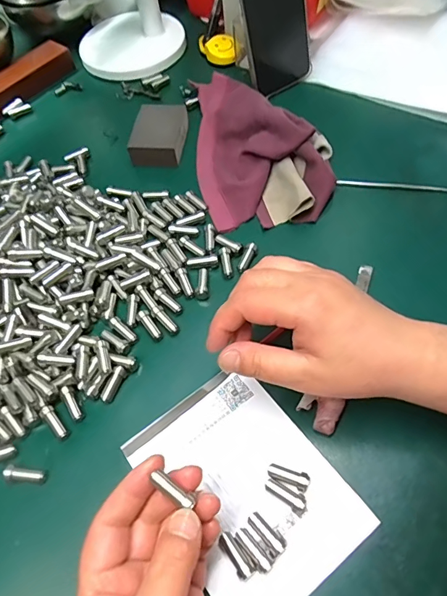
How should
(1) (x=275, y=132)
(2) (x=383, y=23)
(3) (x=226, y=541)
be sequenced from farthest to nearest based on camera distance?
(2) (x=383, y=23)
(1) (x=275, y=132)
(3) (x=226, y=541)

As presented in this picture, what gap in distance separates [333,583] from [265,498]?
2.30 inches

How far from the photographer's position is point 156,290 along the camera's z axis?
0.36m

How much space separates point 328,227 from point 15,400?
11.52 inches

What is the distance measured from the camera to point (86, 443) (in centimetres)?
31.0

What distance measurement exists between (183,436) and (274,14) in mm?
433

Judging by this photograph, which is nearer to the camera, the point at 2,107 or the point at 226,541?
the point at 226,541

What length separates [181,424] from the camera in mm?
308

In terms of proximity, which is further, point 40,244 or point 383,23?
point 383,23

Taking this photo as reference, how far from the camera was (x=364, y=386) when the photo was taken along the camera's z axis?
24.6cm

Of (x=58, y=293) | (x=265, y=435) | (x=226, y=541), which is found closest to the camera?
(x=226, y=541)

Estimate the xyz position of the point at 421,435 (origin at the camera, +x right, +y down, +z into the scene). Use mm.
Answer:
(132, 91, 287)

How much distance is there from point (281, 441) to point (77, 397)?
15.3 centimetres

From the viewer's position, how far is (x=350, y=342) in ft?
0.79

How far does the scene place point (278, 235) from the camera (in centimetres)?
39.1

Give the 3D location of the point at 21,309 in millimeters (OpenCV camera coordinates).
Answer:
(-162, 9, 347)

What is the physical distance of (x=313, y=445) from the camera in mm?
291

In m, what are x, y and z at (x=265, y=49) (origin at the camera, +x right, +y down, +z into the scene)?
(0.048, -0.281, 0.490)

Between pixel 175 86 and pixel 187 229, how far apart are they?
23.2 centimetres

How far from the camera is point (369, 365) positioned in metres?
0.24

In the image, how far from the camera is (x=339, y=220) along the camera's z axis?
0.39 m

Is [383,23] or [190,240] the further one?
[383,23]

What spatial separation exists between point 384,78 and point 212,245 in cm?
32.7
